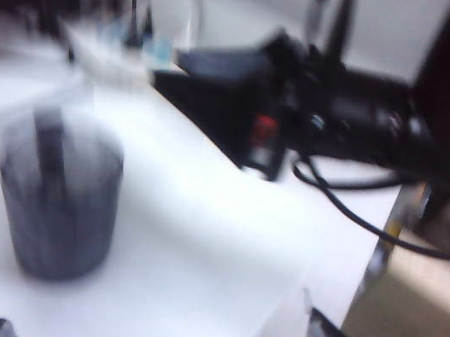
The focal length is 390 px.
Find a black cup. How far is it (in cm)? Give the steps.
Position in the image: (61, 200)
Opposite edges: (1, 190), (117, 200)
Size in the image = √((117 - 1)² + (200 - 190)²) = 116 px
True size ≈ 7.4 cm
Depth = focal length × true size / size in the image = 390 × 7.4 / 116 = 24.9 cm
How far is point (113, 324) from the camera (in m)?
0.28
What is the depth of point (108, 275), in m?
0.31
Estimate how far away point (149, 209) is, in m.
0.37
